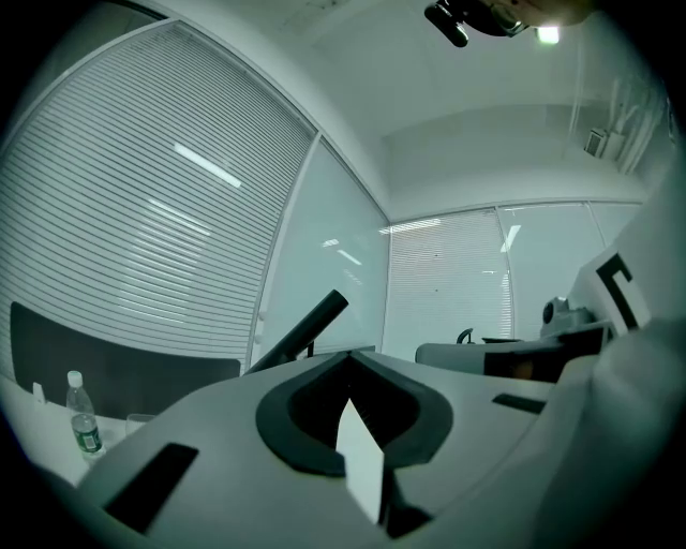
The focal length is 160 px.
**Question:** Figure out whether the surface at <330, 130> or the surface at <213, 325> is nearer the camera.
**Answer:** The surface at <213, 325>.

**Question:** Of the surface at <346, 227> and the surface at <411, 341>, which one is farther from the camera?
**Answer:** The surface at <411, 341>.

**Question:** Find the distance between the surface at <278, 298> and the camera. Round it.
**Answer:** 26 inches.

**Question:** Could you estimate how far the surface at <388, 332> is from the camera? Round it.
**Answer:** 58 inches.

